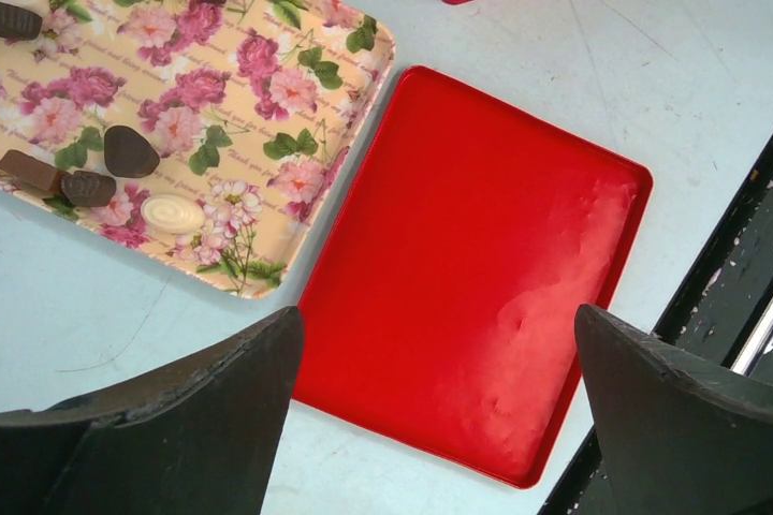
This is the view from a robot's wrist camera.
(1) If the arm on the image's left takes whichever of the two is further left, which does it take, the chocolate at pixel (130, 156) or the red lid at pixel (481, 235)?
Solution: The chocolate
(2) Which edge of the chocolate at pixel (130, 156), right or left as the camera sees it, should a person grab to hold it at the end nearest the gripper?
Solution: Right
